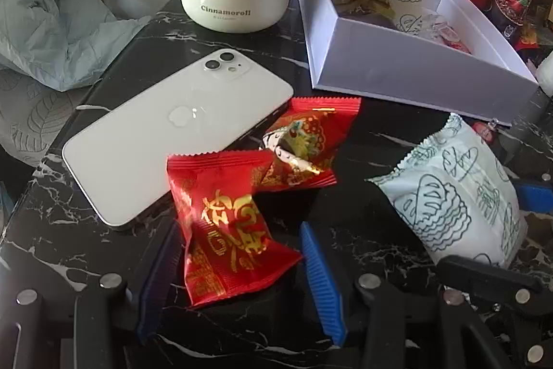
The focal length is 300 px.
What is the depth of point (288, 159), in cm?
13.8
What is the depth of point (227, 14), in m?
0.22
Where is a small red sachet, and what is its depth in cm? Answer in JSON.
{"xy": [232, 254], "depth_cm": 11.5}
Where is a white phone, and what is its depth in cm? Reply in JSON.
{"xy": [208, 104], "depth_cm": 18.4}
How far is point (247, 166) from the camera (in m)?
0.13
